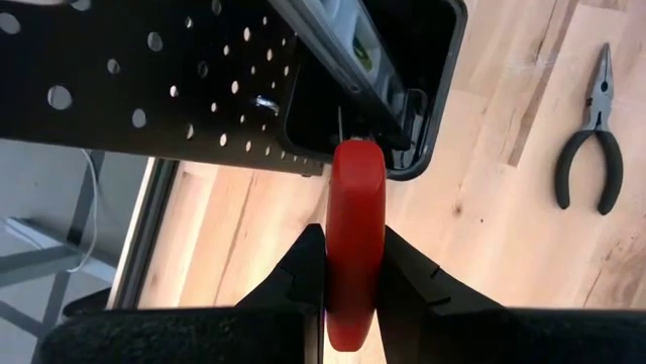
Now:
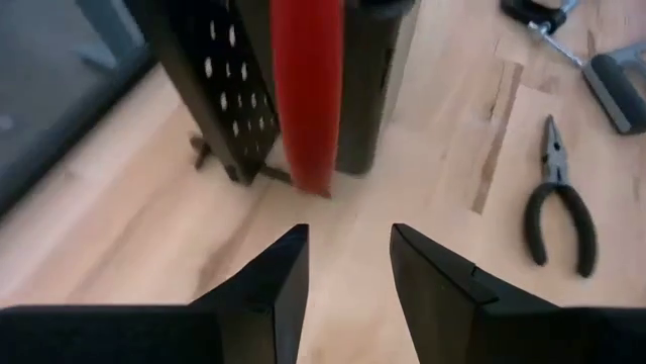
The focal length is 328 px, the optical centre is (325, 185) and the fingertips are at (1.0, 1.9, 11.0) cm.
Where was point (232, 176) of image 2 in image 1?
[303, 175]
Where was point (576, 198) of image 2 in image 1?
[612, 143]
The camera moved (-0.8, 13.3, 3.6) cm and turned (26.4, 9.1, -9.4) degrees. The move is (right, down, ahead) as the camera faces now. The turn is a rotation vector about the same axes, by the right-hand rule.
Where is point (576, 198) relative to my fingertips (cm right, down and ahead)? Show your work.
In image 1: (612, 143)
Lens distortion: small
Corrected for the turn = (612, 143) rotated by (-26.4, -9.1, 9.4) degrees = (539, 337)
Shift in y = 337 - 198 = 139 px
Pixels from centre = 337 - 185 = 152 px
Depth = (focal length * move down - pixels from centre * move ahead) / shift = (328 * 13.3 - 152 * 3.6) / 139 = (4362.4 - 547.2) / 139 = 3815.2 / 139 = 27.4 cm
Right of the camera ~ 21.3 cm
Down from the camera ~ 1.1 cm
From the fingertips = (right, down, depth) - fingertips = (21.3, 1.1, 27.4) - (1.0, 1.9, 11.0) = (20.3, -0.8, 16.4) cm
Is that point where the fingertips would close? no
